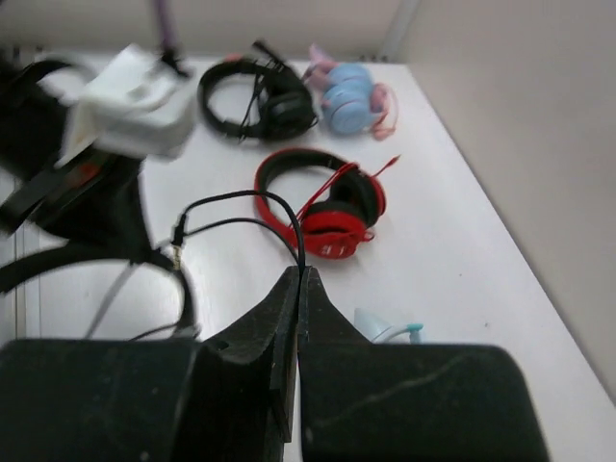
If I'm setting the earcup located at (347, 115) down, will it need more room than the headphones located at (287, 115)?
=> no
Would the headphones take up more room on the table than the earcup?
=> yes
